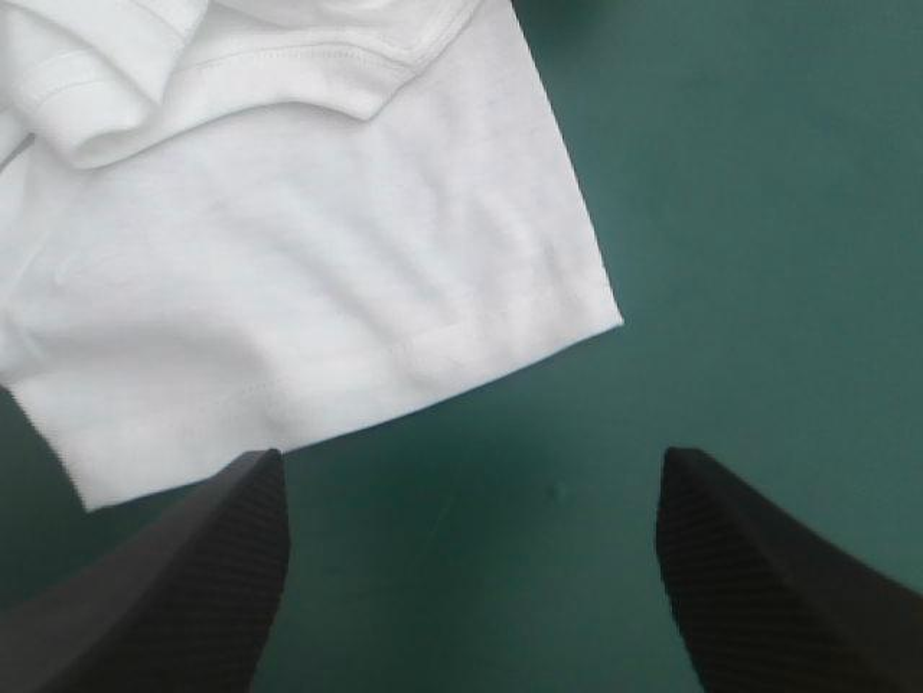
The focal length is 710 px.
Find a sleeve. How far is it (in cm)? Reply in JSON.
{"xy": [319, 289], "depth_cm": 24.0}
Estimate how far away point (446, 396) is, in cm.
23.6
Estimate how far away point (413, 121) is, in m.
0.251
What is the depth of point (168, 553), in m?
0.086
